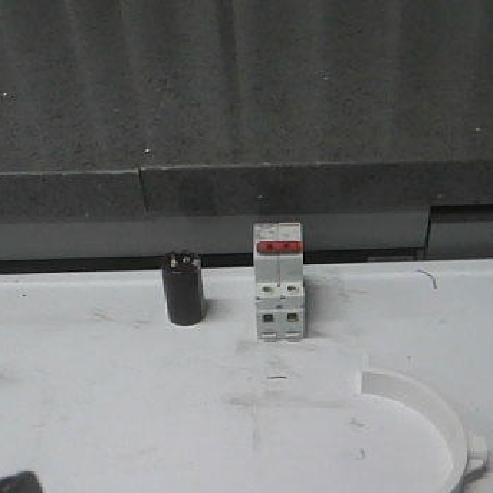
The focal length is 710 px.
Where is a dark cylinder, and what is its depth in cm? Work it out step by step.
Position in the image: (180, 266)
Endpoints: (180, 251), (186, 326)
Size in the image = √((186 - 180)² + (326 - 251)²) = 75 px
Real size ≈ 5.7 cm
Distance from the camera = focal length × real size / size in the image = 710 × 5.7 / 75 = 54.0 cm
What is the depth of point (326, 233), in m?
0.587
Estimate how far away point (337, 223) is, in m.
0.580
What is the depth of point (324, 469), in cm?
43.4
